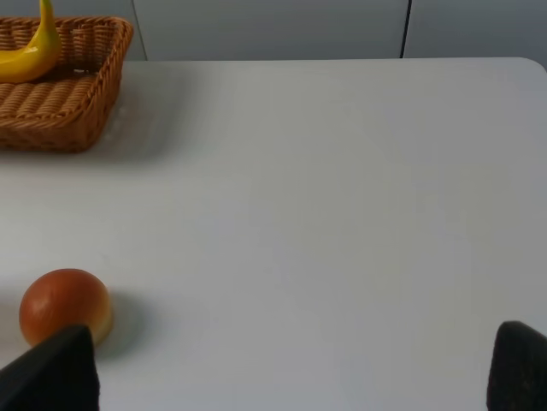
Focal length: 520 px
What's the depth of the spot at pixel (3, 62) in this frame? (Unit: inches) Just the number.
24.0
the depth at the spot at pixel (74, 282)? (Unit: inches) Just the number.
15.3
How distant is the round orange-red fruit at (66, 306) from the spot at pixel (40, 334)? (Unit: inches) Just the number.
1.0
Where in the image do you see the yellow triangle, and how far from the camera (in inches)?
Yellow triangle not visible.
